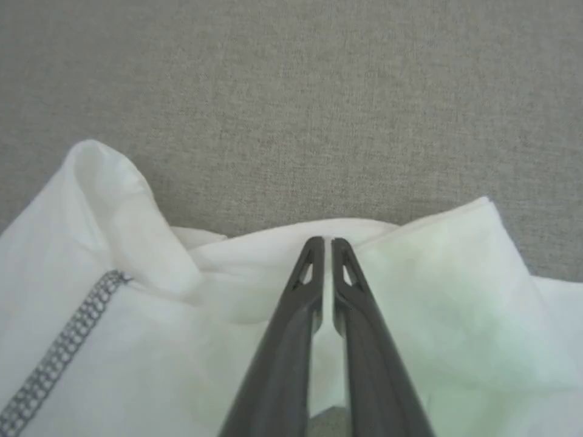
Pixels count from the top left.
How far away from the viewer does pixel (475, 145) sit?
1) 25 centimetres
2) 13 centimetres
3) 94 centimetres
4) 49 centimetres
2
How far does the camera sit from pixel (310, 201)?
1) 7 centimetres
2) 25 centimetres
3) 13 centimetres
3
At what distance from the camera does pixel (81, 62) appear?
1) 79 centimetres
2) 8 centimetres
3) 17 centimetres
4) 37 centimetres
3
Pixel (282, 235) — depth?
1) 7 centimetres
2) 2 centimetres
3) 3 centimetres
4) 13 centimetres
4
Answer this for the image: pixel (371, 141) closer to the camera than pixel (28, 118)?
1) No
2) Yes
2
